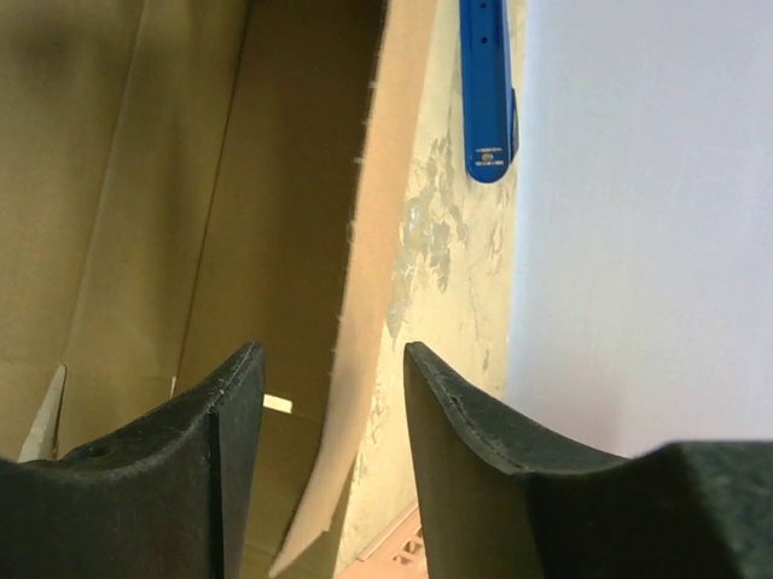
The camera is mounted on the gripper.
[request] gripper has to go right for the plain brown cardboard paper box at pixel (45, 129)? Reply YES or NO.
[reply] NO
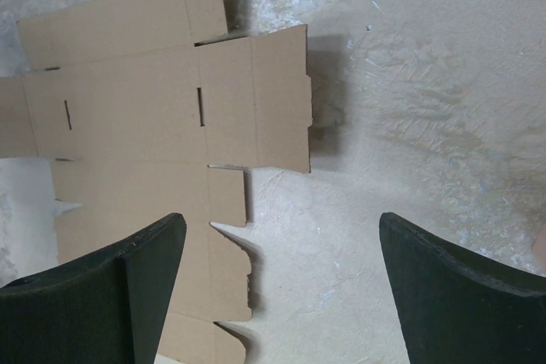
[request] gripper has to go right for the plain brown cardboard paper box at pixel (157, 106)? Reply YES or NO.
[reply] NO
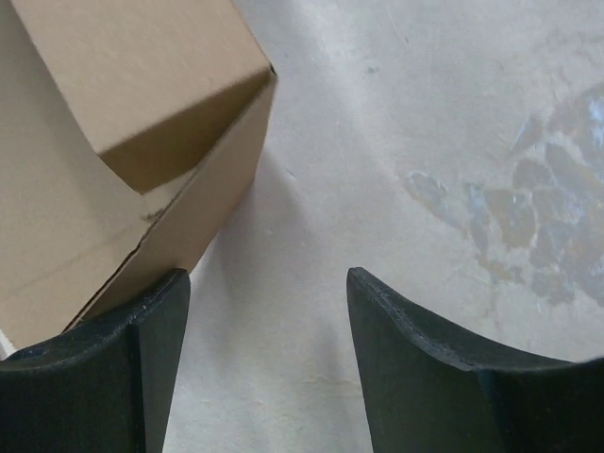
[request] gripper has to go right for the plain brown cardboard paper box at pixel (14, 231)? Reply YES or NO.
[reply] NO
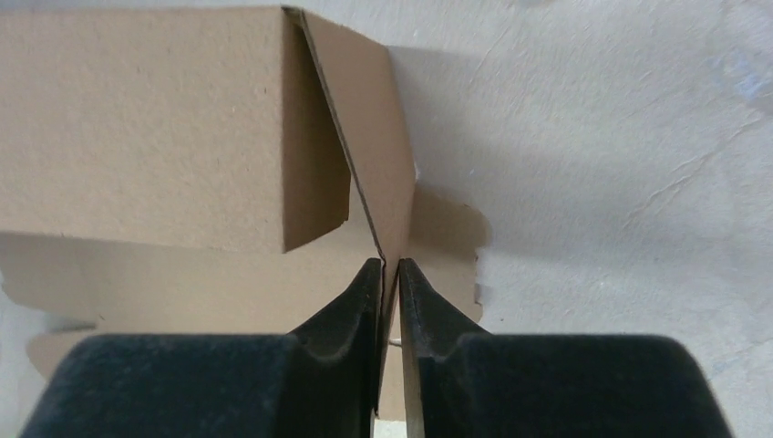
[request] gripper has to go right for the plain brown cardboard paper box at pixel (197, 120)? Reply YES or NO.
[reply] NO
